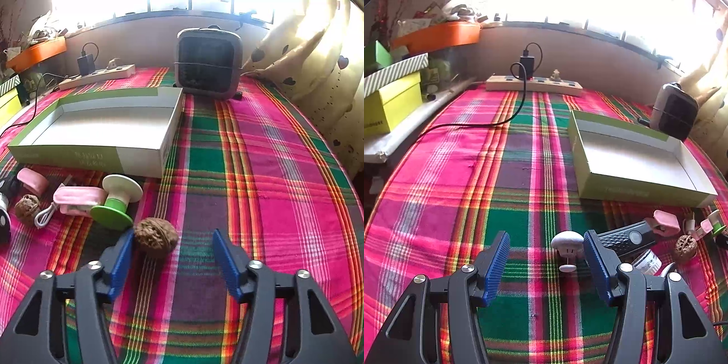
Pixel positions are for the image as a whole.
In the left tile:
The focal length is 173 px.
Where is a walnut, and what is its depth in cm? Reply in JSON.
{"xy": [156, 238], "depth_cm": 10.4}
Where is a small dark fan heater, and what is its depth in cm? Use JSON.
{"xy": [209, 64], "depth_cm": 22.7}
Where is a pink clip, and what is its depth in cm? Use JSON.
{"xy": [77, 200], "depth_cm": 12.1}
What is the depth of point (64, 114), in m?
0.268
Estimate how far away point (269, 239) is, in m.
0.121
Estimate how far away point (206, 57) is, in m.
0.221
